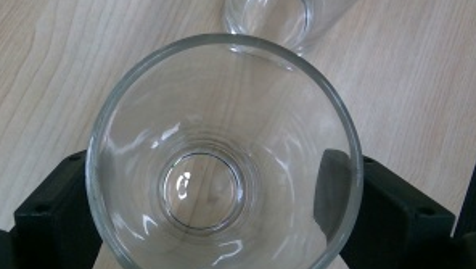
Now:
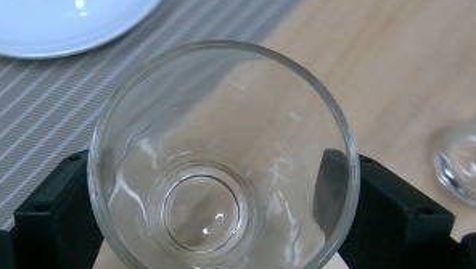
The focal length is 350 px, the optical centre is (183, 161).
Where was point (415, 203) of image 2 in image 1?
on the gripper
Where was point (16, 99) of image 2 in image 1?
out of view
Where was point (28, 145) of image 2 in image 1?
out of view
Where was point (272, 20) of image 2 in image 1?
out of view
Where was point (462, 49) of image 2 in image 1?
out of view
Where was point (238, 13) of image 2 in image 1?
out of view
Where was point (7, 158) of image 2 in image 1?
out of view
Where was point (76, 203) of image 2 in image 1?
on the gripper
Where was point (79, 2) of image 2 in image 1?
out of view
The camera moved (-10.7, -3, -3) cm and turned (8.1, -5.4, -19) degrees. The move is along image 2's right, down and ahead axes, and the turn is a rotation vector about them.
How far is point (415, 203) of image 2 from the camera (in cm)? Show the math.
In image 1: it moves with the camera, so can't triangulate
Depth ≈ 7.3 cm
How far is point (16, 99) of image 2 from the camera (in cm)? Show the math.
In image 1: out of view, so can't triangulate
Depth ≈ 25.0 cm
